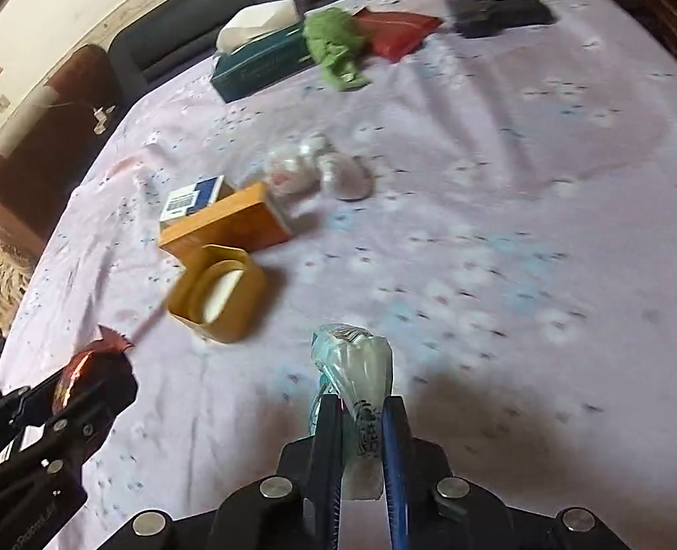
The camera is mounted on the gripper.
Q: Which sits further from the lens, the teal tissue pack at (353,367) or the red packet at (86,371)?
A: the red packet
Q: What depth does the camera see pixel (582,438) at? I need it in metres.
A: 0.159 m
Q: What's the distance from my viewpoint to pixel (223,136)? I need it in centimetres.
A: 46.8 cm
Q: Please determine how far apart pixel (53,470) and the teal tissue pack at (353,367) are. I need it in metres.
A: 0.113 m
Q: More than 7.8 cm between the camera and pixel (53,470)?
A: yes
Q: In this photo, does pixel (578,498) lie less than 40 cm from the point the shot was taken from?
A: yes
